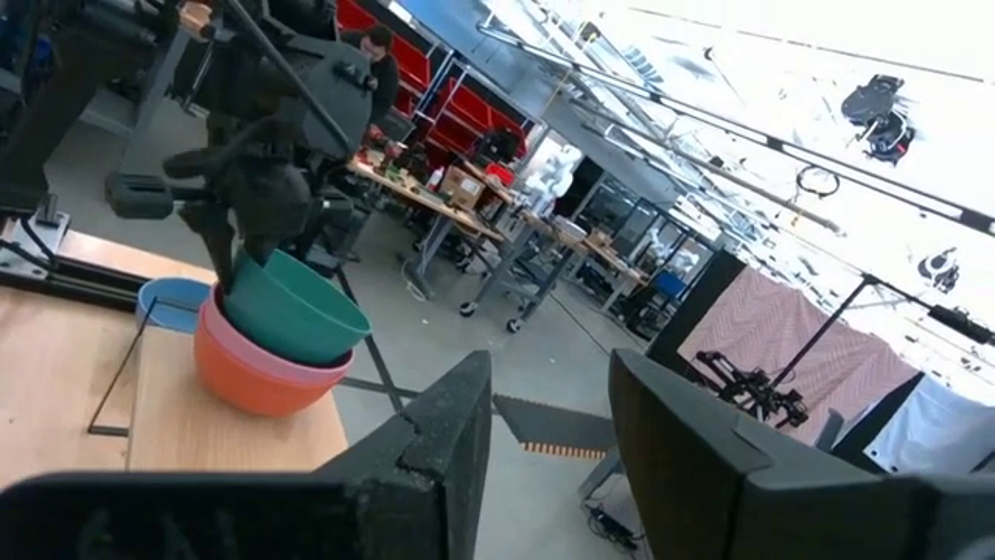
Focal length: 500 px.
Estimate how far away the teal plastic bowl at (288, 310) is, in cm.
44.2
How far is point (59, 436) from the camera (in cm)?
51.2
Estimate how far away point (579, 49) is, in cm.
509.4
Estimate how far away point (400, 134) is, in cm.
344.7
